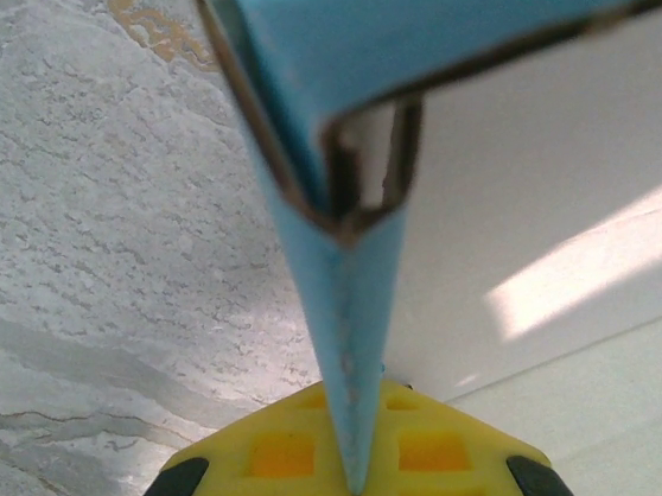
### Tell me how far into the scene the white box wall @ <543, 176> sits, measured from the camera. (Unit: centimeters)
Approximately 13.8 centimeters.

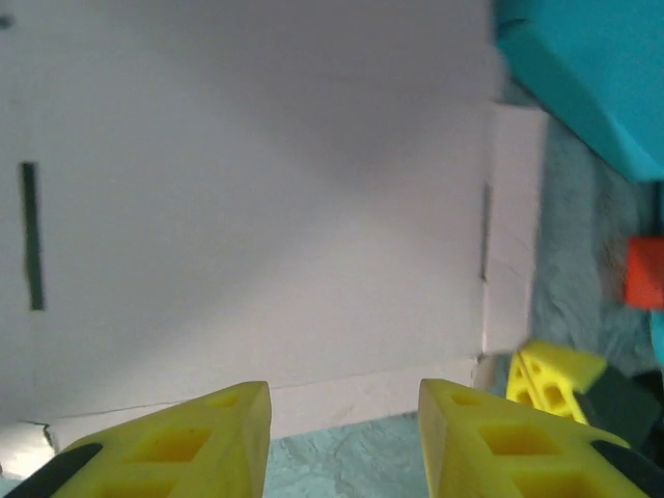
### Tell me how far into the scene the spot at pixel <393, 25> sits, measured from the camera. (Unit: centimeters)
Approximately 22.3 centimeters.

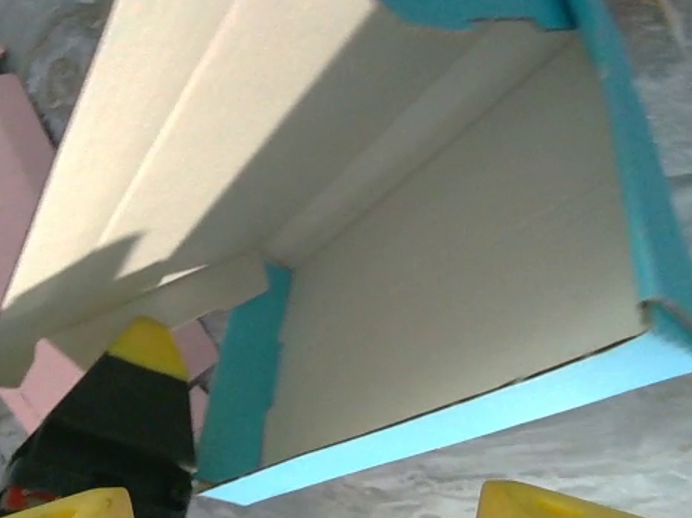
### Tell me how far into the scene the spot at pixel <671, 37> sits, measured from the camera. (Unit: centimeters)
Approximately 21.4 centimeters.

